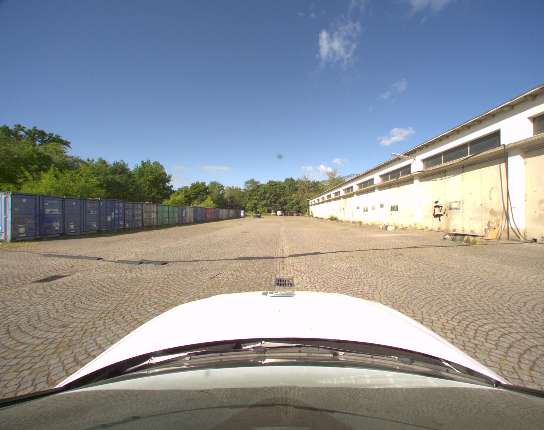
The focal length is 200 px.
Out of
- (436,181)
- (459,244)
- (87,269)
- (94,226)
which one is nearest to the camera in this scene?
(87,269)

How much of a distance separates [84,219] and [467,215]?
77.6 ft

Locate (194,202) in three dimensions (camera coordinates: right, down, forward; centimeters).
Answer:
(-3113, -445, 7832)

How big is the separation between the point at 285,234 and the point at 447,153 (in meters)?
11.0

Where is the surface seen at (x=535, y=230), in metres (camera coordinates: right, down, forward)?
(9.93, 0.64, 7.77)

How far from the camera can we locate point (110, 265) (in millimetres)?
6378

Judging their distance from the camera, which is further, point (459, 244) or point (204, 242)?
point (204, 242)

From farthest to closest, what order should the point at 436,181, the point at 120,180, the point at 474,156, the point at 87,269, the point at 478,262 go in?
the point at 120,180 > the point at 436,181 > the point at 474,156 > the point at 87,269 > the point at 478,262

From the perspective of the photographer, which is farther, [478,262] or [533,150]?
[533,150]

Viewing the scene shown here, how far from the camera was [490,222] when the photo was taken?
369 inches

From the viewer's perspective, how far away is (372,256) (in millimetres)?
6653

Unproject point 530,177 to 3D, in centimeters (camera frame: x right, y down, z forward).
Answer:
(991, -138, 791)

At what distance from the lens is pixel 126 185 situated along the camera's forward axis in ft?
137

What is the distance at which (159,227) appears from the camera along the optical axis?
73.3 ft

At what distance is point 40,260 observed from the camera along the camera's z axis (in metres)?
7.02

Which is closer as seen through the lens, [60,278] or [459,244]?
[60,278]

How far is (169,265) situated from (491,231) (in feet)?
43.3

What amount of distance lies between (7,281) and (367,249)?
33.8 ft

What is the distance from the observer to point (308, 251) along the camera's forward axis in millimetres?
8095

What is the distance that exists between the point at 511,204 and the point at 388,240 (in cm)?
489

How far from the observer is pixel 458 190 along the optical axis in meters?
11.1

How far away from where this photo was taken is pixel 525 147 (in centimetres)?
807

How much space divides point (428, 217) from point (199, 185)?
7748 centimetres
